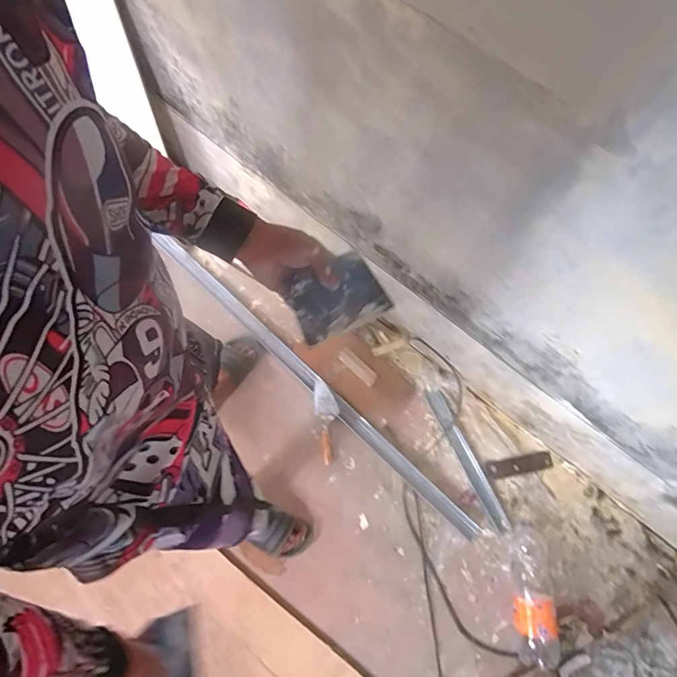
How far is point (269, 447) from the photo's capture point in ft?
4.380

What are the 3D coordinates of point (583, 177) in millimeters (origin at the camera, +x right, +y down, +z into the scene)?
(332, -218, 606)

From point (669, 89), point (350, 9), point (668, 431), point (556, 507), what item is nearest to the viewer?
point (669, 89)

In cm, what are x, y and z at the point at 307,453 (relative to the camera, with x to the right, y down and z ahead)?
(-9.3, 34.1, 133.0)

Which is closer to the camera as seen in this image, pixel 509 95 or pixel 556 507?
pixel 509 95

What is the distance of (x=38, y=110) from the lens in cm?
22.6

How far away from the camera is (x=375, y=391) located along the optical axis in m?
1.380

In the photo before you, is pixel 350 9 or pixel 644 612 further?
pixel 644 612

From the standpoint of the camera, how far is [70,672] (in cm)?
43.6

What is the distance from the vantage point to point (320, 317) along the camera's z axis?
584 mm

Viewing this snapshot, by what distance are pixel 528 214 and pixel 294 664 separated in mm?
1208

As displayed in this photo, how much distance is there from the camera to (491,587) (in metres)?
1.241

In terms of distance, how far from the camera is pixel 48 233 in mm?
232

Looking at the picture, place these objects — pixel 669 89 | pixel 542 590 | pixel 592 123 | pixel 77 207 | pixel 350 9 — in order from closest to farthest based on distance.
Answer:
pixel 77 207 → pixel 669 89 → pixel 592 123 → pixel 350 9 → pixel 542 590

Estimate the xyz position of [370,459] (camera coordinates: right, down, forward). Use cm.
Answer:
(9.5, 35.9, 132.8)

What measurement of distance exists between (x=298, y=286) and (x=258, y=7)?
53.2 centimetres

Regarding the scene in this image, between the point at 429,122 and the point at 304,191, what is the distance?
20.05 inches

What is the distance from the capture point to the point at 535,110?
1.881 feet

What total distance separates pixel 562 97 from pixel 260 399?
107.9cm

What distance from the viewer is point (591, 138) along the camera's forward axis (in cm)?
55.5

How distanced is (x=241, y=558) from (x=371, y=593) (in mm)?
370

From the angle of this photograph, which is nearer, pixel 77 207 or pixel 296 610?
pixel 77 207

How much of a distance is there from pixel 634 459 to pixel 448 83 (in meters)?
0.983
